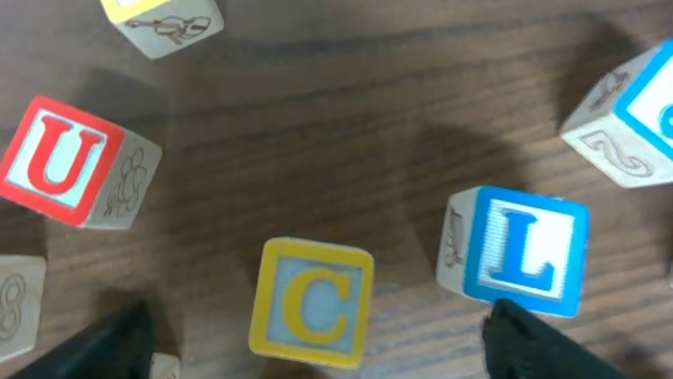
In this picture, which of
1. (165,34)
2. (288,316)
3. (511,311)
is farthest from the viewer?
(165,34)

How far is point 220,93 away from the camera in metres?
0.156

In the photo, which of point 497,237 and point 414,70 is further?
point 414,70

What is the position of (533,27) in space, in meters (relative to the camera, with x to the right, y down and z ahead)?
(0.070, -0.058, 0.161)

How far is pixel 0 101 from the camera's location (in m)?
0.154

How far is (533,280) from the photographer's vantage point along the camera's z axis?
0.397 feet

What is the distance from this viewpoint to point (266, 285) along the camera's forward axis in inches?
4.70

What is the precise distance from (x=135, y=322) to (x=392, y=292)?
8.6cm

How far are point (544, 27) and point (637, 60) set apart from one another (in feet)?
0.111

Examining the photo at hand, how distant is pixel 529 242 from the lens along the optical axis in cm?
12.2

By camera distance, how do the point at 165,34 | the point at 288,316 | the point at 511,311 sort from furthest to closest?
the point at 165,34 > the point at 288,316 > the point at 511,311

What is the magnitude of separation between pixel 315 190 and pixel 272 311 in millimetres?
47

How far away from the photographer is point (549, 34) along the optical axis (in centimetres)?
16.1

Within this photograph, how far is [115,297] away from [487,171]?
0.428 feet

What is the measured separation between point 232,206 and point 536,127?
0.349 ft

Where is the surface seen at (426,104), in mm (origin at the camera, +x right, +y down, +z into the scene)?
(31, -30, 157)

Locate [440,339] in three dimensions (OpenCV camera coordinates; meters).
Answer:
(0.033, 0.048, 0.149)

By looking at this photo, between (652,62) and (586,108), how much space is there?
2.3cm

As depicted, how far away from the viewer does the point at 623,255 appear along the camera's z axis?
15.3cm

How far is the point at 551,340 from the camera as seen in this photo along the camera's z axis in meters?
0.077

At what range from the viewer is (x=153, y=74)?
0.513 feet

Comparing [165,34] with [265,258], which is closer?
[265,258]
